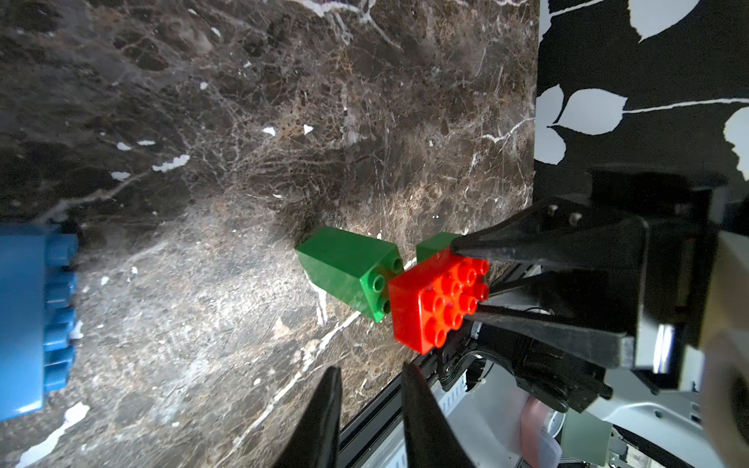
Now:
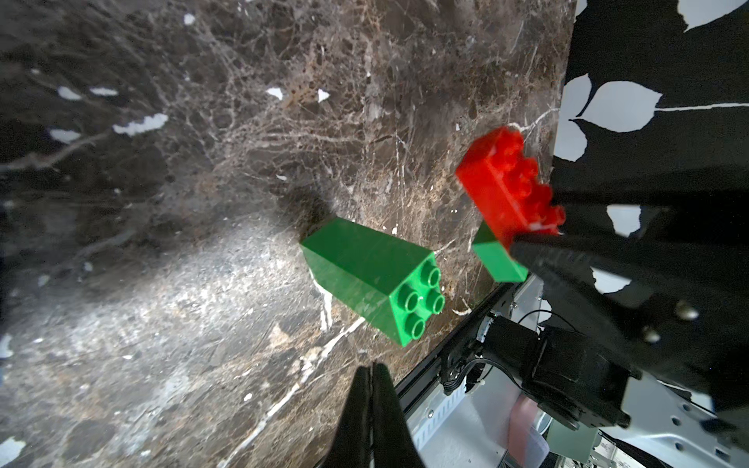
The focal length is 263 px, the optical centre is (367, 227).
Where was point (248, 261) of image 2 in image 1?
[253, 265]
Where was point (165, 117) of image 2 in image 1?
[188, 157]
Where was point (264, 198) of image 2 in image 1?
[264, 213]
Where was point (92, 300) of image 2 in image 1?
[137, 295]
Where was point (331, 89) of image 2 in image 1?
[314, 124]
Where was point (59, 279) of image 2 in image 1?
[115, 279]
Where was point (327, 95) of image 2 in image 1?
[311, 128]
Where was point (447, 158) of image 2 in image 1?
[423, 170]
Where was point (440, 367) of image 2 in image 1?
[436, 363]
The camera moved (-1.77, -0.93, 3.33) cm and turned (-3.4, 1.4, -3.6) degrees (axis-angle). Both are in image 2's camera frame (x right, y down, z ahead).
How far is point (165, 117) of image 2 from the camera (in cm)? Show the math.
Same point in image 1: (188, 157)
Lens distortion: small
With the camera's turn undone = (188, 157) rotated by (3.4, -1.4, 3.6) degrees = (180, 127)
Disparity in x = 180 - 165 = 15 px
Pixels from centre = 180 - 367 = -187 px
Depth = (focal length · move right - pixels from centre · move ahead) / disparity = (263 · (-1.77) - (-187) · 3.33) / 15 = (-465.51 - (-622.71)) / 15 = 157.2 / 15 = 10.5 cm
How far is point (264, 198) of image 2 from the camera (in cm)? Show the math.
Same point in image 1: (264, 213)
Lens distortion: small
With the camera's turn undone = (264, 213) rotated by (3.4, -1.4, 3.6) degrees = (258, 190)
Disparity in y = 190 - 198 = -8 px, too small to triangulate
Depth by eye ≈ 14.2 cm
